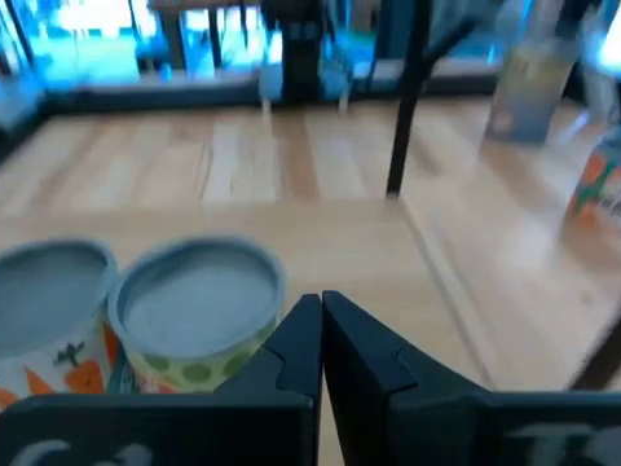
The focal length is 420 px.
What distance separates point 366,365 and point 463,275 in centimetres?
26.8

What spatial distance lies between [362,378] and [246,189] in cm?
35.4

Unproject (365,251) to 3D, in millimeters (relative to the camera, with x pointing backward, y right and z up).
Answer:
(-269, 34, -12)

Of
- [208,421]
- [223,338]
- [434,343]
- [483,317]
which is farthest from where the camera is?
[483,317]

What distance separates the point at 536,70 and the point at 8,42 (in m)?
3.844

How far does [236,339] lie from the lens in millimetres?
136

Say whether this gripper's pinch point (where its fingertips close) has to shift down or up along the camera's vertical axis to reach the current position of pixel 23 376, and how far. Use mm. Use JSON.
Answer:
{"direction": "down", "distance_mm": 29}

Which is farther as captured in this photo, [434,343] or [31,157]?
[31,157]

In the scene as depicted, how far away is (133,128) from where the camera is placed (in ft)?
1.756

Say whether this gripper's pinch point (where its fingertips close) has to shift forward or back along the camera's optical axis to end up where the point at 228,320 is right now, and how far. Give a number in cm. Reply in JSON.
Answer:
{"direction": "forward", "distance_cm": 4.4}

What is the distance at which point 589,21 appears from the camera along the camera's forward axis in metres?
0.561

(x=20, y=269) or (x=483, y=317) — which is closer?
(x=20, y=269)

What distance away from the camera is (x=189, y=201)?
15.38 inches

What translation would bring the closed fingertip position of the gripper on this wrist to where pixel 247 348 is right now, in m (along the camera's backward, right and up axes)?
(-0.027, -0.023, -0.018)

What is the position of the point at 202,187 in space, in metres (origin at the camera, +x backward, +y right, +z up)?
(-0.414, -0.109, 0.046)

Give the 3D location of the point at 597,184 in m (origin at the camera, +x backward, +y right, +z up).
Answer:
(-0.356, 0.232, 0.039)

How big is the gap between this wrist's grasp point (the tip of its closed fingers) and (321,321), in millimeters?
23

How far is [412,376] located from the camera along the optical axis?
64mm

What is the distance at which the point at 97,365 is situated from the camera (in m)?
0.150

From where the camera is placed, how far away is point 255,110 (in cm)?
58.7

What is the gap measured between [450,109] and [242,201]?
1.147ft

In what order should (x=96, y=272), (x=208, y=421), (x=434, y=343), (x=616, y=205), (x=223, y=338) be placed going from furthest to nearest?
1. (x=616, y=205)
2. (x=434, y=343)
3. (x=96, y=272)
4. (x=223, y=338)
5. (x=208, y=421)

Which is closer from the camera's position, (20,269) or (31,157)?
(20,269)

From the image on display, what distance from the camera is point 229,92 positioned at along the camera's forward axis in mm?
599

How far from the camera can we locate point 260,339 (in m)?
0.140

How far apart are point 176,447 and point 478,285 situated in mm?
301

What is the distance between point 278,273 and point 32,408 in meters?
0.129
